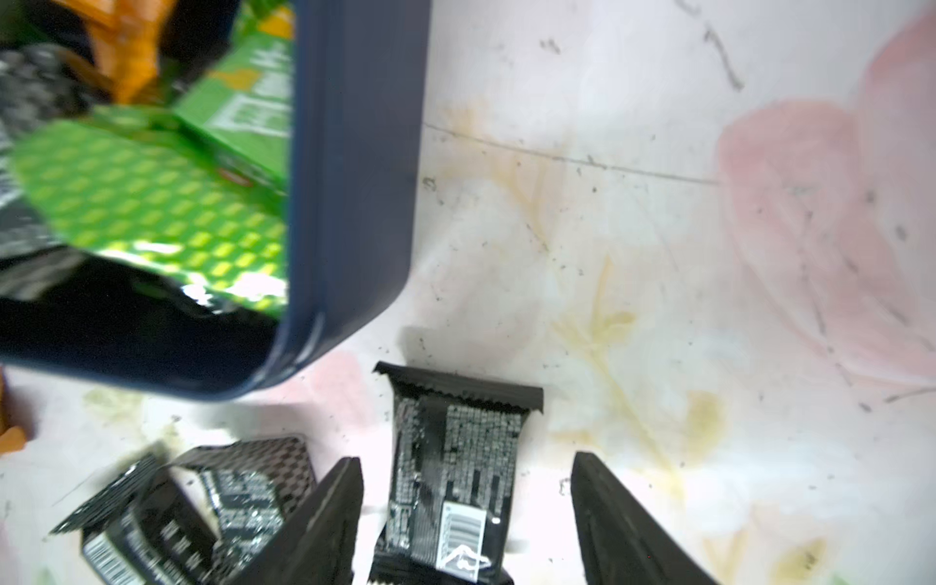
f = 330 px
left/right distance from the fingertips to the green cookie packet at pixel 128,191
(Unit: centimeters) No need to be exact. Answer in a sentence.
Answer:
The off-center distance of the green cookie packet at pixel 128,191 from the gripper centerline is 7 cm to the left.
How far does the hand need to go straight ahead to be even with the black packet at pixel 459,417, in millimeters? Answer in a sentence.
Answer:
The black packet at pixel 459,417 lies ahead of the gripper tips, along the gripper axis, by 14 mm.
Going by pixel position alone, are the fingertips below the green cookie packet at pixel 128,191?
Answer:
Yes.
